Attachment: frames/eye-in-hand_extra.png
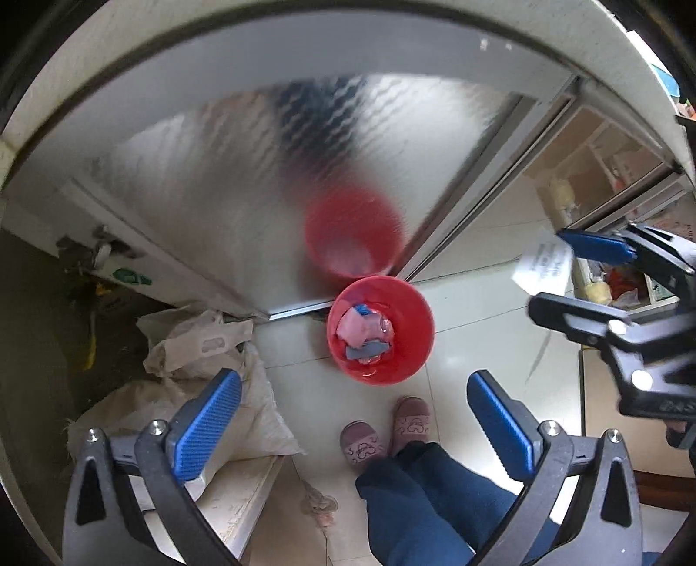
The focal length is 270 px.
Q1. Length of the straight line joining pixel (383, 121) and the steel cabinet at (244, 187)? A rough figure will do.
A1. Approximately 111 millimeters.

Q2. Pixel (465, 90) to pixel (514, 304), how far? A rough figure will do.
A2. Roughly 843 millimeters.

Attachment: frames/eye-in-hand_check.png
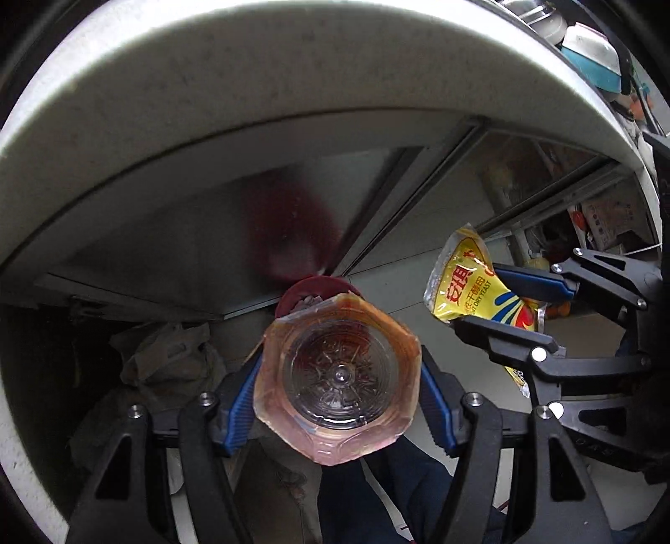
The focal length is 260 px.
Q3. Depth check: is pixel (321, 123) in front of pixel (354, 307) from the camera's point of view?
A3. yep

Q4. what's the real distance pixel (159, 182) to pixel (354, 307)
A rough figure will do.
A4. Around 104 millimeters.

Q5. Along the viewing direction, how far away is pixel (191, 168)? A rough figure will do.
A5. Somewhere near 87 millimeters.

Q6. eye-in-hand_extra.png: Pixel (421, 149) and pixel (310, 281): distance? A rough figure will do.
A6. It comes to 351 millimeters.

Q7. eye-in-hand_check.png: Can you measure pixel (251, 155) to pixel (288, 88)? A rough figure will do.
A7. It comes to 42 millimeters.

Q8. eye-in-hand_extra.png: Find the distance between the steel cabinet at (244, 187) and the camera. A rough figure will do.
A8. 178 millimeters from the camera.

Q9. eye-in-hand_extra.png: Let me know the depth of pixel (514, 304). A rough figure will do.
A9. Roughly 790 millimeters.

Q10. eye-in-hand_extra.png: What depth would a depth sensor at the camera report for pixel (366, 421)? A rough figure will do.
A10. That's 692 millimeters.

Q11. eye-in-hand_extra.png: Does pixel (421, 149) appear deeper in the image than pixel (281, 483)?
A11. nope

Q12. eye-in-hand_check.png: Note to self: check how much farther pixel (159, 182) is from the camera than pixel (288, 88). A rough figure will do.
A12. Close to 22 millimeters.

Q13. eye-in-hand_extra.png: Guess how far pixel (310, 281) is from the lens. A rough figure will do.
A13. Maybe 494 millimeters.

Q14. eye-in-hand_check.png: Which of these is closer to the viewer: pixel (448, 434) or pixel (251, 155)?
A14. The nearer one is pixel (448, 434).

